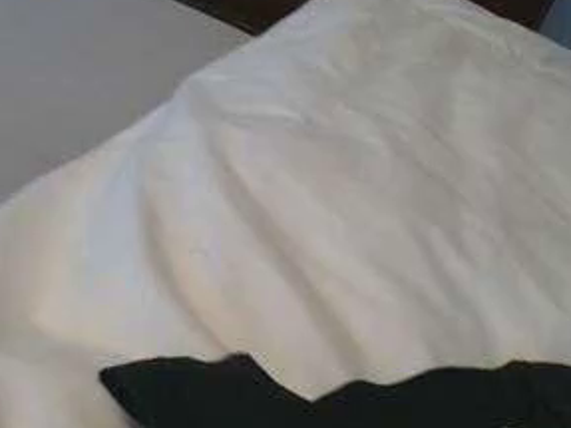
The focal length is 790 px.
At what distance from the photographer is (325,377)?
28.8cm

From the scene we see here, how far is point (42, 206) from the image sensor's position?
38.0 centimetres

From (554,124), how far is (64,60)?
571 mm

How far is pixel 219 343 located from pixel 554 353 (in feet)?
0.58

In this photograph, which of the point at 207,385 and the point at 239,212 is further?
the point at 239,212

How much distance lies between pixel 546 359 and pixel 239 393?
0.19 meters

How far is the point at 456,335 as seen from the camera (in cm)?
35.0

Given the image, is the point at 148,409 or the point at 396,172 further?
the point at 396,172

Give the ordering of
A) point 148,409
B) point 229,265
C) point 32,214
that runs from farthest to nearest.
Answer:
point 32,214
point 229,265
point 148,409

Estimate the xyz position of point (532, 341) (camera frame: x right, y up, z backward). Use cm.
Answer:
(11.9, -6.1, -37.3)

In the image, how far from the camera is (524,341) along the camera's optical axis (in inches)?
14.60

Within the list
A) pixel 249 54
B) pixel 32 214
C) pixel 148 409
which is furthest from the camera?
pixel 249 54

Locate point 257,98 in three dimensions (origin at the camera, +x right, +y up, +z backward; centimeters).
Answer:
(-2.0, 8.2, -57.3)

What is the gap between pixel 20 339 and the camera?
0.799ft

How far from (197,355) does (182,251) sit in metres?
0.07

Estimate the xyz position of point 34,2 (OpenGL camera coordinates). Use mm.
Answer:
(-347, 291, -1110)

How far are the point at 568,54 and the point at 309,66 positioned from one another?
75.0 centimetres

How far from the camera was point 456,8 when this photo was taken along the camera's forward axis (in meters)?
1.26

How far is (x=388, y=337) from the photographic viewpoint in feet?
1.07

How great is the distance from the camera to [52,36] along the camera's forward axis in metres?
1.02

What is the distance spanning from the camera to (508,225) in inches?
19.40

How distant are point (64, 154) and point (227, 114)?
290 millimetres

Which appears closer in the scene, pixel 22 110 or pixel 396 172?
pixel 396 172
